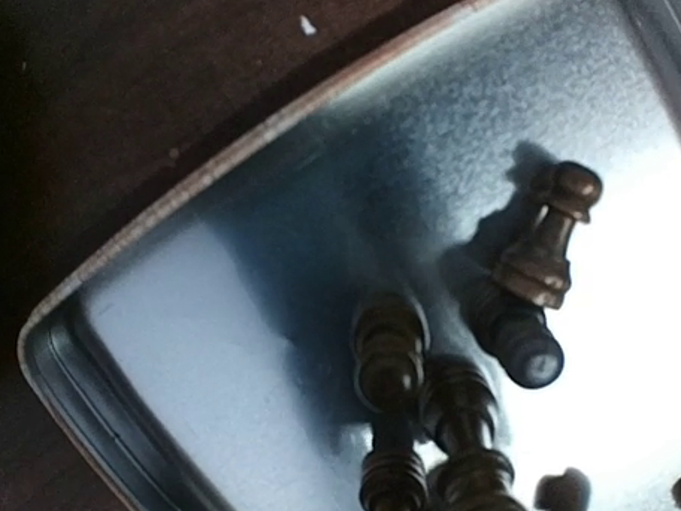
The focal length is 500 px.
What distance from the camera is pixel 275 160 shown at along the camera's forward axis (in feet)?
0.33

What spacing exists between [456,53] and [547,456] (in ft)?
0.31

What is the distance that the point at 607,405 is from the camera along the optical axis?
10.4 cm

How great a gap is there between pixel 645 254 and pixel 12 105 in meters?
0.15

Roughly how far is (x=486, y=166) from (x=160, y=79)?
0.07 metres

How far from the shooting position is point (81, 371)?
11.6cm

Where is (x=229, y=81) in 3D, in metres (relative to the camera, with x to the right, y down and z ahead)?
(-0.024, -0.036, 0.100)

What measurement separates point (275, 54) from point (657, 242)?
0.09m

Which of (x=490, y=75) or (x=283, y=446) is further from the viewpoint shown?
(x=283, y=446)

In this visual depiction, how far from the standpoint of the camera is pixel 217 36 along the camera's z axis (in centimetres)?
9.8

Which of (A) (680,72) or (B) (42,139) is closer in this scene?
(A) (680,72)

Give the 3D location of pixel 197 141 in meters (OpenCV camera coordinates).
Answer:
(-0.031, -0.024, 0.103)

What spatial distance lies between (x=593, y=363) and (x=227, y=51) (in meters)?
0.10

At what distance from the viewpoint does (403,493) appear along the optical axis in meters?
0.10

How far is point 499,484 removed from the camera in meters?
0.07

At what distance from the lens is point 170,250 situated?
10.7cm

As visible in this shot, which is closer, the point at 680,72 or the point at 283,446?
the point at 680,72

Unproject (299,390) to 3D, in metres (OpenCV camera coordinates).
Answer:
(-0.010, 0.030, 0.111)

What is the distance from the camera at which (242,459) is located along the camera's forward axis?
0.12m

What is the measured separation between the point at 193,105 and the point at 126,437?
0.08 metres

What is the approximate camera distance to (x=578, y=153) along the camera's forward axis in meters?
0.09
